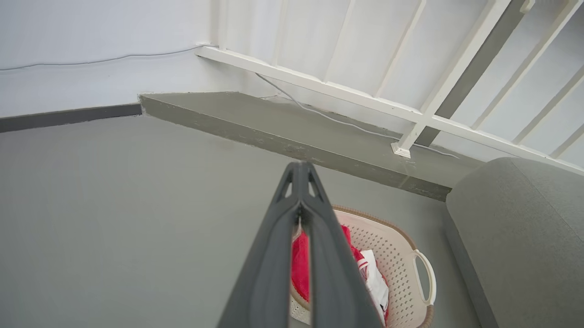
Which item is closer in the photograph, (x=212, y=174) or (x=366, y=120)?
(x=212, y=174)

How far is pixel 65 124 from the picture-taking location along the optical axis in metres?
0.70

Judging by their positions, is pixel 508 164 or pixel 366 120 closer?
pixel 508 164

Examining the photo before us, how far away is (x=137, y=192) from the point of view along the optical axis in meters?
0.58

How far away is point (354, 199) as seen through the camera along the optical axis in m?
0.76

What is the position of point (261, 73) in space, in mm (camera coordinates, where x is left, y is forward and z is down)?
(107, 810, -305)

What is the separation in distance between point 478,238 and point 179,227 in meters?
0.74

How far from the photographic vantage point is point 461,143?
1.08m

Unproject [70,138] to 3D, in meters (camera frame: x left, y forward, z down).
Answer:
(0.685, 0.660, -0.055)

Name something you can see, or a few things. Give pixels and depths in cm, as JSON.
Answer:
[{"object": "basket", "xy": [397, 264], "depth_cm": 51.2}]

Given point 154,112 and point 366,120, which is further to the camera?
point 366,120

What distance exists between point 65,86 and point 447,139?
5.006ft

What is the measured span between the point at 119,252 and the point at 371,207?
0.70 meters

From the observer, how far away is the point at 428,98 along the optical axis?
2.652ft

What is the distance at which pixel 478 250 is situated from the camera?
1.737 ft

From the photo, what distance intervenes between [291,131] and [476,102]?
2.686 ft

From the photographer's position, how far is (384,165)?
0.83 metres

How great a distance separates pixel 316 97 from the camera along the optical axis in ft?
3.58
